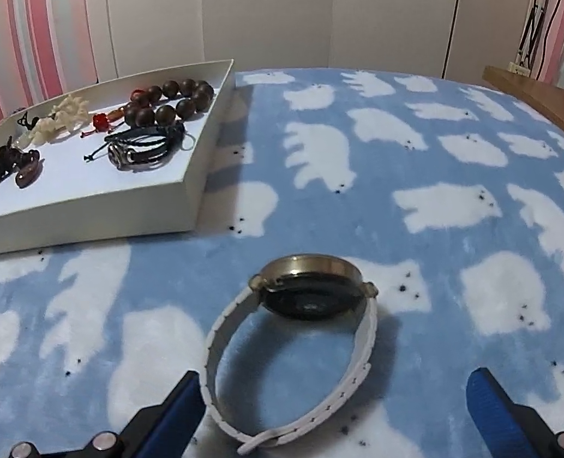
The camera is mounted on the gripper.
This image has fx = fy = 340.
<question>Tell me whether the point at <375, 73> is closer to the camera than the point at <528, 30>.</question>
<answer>yep</answer>
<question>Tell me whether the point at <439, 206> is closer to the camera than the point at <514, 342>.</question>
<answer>nope</answer>
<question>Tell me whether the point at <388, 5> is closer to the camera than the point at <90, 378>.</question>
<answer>nope</answer>
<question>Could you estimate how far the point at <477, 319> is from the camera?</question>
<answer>13.4 centimeters</answer>
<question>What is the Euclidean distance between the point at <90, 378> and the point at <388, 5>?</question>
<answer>115.6 centimeters</answer>
